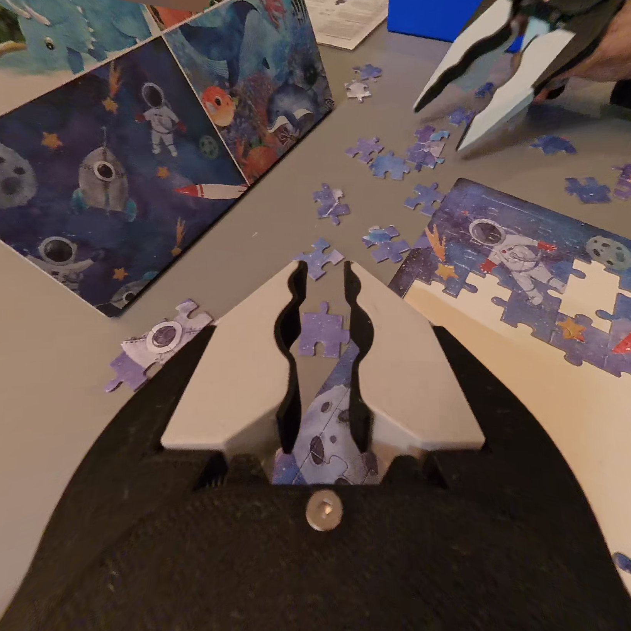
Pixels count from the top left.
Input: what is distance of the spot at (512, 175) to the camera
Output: 270 millimeters.
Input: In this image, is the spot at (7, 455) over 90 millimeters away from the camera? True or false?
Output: True.
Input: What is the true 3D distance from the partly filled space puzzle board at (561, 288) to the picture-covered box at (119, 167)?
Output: It's about 307 millimeters.
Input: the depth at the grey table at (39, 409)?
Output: 193 millimeters or so.
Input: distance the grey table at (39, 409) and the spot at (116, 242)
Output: It's about 107 millimeters.
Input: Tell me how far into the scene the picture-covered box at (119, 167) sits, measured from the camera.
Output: About 194 millimeters.
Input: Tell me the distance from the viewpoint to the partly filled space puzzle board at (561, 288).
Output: The camera is 214 millimeters from the partly filled space puzzle board at (561, 288).
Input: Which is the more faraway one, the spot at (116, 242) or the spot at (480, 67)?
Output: Looks like the spot at (480, 67).
